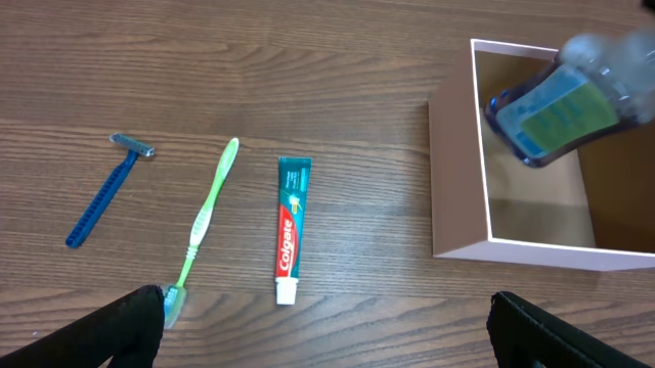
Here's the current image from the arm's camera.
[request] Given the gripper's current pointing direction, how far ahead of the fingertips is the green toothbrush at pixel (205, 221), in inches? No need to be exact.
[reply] Around 8 in to go.
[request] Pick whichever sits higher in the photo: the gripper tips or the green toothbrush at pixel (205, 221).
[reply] The green toothbrush at pixel (205, 221) is higher in the photo.
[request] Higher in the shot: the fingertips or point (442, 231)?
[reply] Point (442, 231) is higher in the shot.
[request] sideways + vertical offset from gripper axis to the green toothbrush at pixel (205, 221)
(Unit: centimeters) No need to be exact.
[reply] In the gripper frame, pointing the fingers straight at the green toothbrush at pixel (205, 221) calls for a shift of 12 cm left and 10 cm down.
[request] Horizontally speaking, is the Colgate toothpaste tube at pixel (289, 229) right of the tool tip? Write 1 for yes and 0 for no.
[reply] 0
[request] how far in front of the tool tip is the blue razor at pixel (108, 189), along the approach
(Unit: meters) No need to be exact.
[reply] Looks like 0.21 m.
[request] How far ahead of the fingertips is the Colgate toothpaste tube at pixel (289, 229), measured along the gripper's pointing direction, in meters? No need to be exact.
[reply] 0.19 m or so.
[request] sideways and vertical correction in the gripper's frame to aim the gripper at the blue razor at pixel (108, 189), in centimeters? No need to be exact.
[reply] In the gripper frame, pointing the fingers straight at the blue razor at pixel (108, 189) calls for a shift of 21 cm left and 7 cm down.
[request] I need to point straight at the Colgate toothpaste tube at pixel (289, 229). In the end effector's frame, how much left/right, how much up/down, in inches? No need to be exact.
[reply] To line the gripper up with the Colgate toothpaste tube at pixel (289, 229) in its own frame, it should move 1 in left and 4 in down.
